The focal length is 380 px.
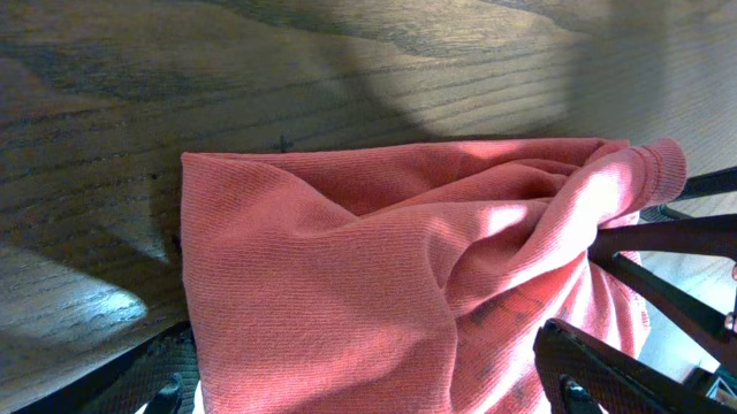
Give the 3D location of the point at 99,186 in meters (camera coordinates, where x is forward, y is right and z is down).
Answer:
(0.087, -0.063, -0.005)

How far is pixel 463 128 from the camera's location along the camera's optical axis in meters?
0.148

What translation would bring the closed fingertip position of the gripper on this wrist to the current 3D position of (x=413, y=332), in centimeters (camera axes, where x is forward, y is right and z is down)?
(0.3, 1.2, -0.1)

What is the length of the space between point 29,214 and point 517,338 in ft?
0.463

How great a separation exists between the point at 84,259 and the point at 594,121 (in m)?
0.230

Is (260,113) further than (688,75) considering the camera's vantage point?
No

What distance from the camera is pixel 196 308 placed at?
0.088 metres

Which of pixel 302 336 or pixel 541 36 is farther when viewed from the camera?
pixel 541 36

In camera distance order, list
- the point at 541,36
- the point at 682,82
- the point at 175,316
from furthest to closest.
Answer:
1. the point at 682,82
2. the point at 541,36
3. the point at 175,316

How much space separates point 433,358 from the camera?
0.325 feet

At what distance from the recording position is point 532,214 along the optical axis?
0.140 metres

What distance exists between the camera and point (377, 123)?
4.93 inches

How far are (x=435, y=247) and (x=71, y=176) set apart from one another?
9.2 cm

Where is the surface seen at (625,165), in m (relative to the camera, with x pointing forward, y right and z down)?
(0.149, 0.102, -0.017)

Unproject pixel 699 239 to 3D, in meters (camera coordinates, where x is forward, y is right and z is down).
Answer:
(0.134, 0.119, 0.012)

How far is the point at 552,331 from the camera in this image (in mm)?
89

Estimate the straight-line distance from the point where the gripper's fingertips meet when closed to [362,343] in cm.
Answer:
0.2

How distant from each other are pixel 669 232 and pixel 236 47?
0.165 m

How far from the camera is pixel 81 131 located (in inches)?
3.25

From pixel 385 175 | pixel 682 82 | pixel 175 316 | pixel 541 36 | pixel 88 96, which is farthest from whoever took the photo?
pixel 682 82

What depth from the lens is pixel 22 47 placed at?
7.5 cm

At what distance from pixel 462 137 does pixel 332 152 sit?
0.060 metres

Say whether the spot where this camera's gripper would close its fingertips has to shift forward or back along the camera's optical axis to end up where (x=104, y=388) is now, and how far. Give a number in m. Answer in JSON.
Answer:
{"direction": "back", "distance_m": 0.034}

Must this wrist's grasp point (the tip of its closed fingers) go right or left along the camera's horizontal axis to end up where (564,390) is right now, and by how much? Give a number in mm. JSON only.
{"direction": "right", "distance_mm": 45}

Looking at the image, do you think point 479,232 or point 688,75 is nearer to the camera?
point 479,232

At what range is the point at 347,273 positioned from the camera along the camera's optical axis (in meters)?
0.096

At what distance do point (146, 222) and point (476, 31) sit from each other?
129 mm
